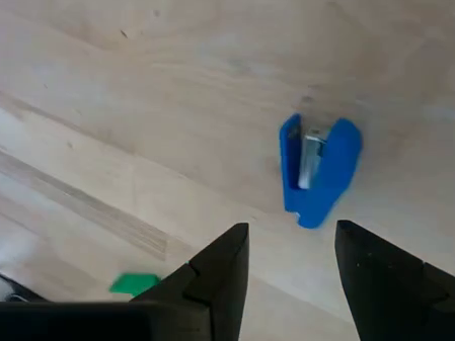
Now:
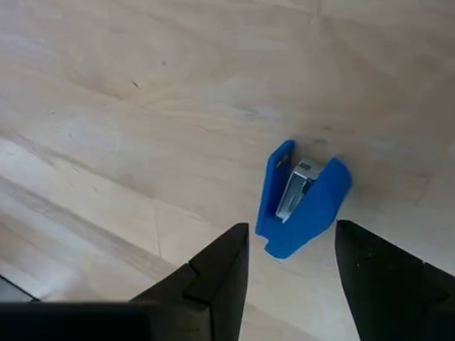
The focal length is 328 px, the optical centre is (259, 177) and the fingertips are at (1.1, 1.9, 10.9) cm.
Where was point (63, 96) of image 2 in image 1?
[41, 43]
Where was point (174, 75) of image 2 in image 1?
[167, 26]
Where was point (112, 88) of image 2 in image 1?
[99, 38]
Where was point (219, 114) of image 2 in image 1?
[212, 69]
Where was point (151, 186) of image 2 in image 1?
[135, 143]
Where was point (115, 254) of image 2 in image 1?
[86, 216]
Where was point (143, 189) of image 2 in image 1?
[125, 146]
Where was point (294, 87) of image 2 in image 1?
[289, 44]
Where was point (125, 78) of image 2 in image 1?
[114, 27]
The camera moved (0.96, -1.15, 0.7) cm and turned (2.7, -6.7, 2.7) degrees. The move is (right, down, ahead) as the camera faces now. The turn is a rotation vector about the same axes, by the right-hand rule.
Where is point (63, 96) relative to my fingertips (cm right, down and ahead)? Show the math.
In image 1: (41, 43)
Lens distortion: small
With the camera's turn undone = (41, 43) rotated by (-2.7, 6.7, -2.7) degrees = (90, 78)
Shift in x = 90 - 63 = 27 px
Pixels from centre = 90 - 259 = -169 px
Depth = (focal length * move right - pixels from centre * move ahead) / shift = (328 * 0.96 - (-169) * 0.7) / 27 = (314.88 - (-118.3)) / 27 = 433.18 / 27 = 16.0 cm
Right of the camera = (x - centre x) * depth / focal length = (63 - 259) * 16.0 / 328 = -9.6 cm
Down from the camera = (y - centre y) * depth / focal length = (96 - 177) * 16.0 / 328 = -4.0 cm
Offset = (right, down, depth) - fingertips = (-9.6, -4.0, 16.0) - (1.1, 1.9, 10.9) = (-10.7, -5.9, 5.1) cm
Would closing now pinch that exact spot? no
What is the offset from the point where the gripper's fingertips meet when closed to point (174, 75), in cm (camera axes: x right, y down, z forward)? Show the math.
In image 1: (167, 26)
Lens distortion: small
With the camera's turn undone = (167, 26) rotated by (-2.7, 6.7, -2.7) degrees = (202, 51)
Shift in x = 202 - 174 = 28 px
Pixels from centre = 202 - 259 = -57 px
Depth = (focal length * move right - pixels from centre * move ahead) / shift = (328 * 0.96 - (-57) * 0.7) / 28 = (314.88 - (-39.9)) / 28 = 354.78 / 28 = 12.7 cm
Right of the camera = (x - centre x) * depth / focal length = (174 - 259) * 12.7 / 328 = -3.3 cm
Down from the camera = (y - centre y) * depth / focal length = (75 - 177) * 12.7 / 328 = -3.9 cm
Offset = (right, down, depth) - fingertips = (-3.3, -3.9, 12.7) - (1.1, 1.9, 10.9) = (-4.4, -5.8, 1.8) cm
Would closing now pinch that exact spot? no
